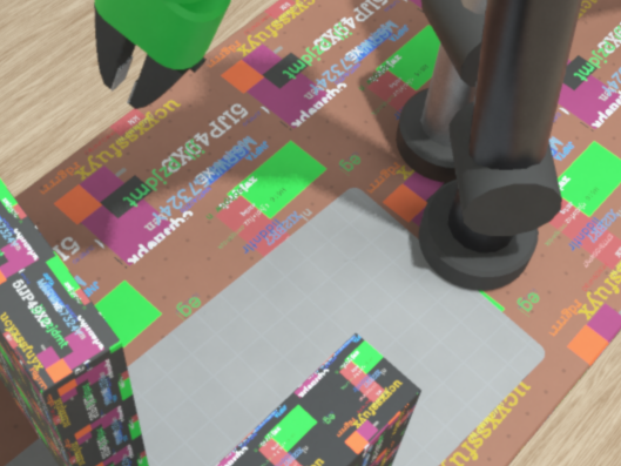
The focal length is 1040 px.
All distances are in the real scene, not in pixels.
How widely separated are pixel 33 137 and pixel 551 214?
3.900 ft

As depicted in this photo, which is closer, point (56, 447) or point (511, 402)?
point (56, 447)

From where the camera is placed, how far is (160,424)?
2.936 ft

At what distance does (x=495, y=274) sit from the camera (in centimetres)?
95.4

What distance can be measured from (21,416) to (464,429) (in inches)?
15.04

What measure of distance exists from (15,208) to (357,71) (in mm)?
513

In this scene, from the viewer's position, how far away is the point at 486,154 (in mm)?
840

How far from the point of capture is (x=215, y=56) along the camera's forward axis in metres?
1.11

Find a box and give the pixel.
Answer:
(28, 318)

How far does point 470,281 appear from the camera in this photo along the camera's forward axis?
963 mm

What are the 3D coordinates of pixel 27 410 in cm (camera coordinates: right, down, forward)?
(-22.3, 14.0, 82.4)

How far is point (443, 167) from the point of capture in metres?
1.02

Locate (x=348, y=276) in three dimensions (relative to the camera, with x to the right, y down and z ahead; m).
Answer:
(0.036, 0.041, 0.981)

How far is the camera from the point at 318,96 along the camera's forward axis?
1.09m

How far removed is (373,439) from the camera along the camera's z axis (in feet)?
2.25

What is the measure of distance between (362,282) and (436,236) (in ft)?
0.27
